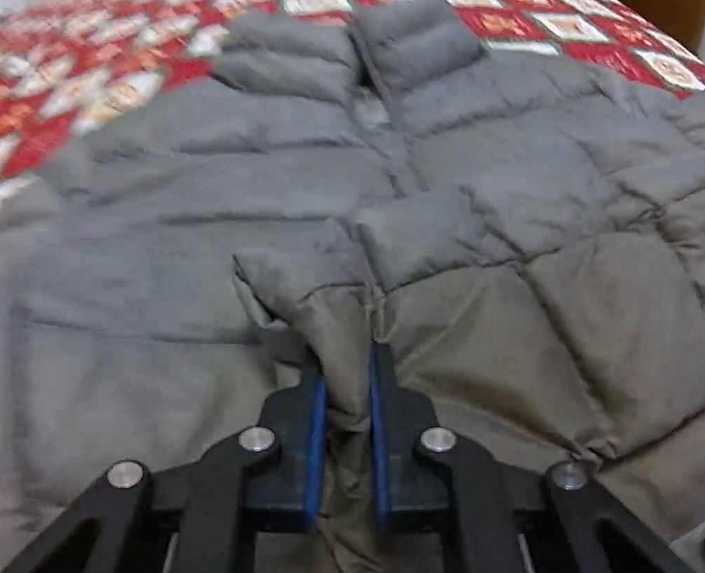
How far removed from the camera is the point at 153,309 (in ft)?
0.486

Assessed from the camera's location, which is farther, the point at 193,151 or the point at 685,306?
the point at 193,151

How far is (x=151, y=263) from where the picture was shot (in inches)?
6.50

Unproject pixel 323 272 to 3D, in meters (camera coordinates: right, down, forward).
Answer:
(-0.009, -0.004, 0.126)

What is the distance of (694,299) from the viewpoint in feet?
0.431

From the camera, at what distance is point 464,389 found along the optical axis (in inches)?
5.03

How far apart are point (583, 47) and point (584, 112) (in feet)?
0.642

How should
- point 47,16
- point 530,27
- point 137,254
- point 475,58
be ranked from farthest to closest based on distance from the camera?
point 47,16 > point 530,27 > point 475,58 > point 137,254

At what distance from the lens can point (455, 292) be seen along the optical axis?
0.467 feet

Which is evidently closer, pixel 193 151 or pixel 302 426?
pixel 302 426

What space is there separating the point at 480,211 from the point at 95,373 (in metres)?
0.160

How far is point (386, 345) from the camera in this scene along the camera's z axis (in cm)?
11.5

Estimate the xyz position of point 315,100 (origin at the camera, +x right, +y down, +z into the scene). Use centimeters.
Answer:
(-2.3, -11.6, 25.1)

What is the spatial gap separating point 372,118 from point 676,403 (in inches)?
9.16

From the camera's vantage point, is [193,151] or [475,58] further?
[475,58]

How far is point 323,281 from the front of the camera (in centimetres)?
12.3

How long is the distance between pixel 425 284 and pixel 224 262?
0.082 meters

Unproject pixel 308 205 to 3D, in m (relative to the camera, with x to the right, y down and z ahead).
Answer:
(-0.021, -0.038, 0.198)

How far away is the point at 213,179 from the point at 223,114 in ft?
0.193

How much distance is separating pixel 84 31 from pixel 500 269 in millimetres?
719

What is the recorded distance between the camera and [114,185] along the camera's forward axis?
0.692ft

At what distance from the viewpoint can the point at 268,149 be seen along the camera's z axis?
230 mm

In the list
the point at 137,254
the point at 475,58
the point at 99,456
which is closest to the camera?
the point at 99,456
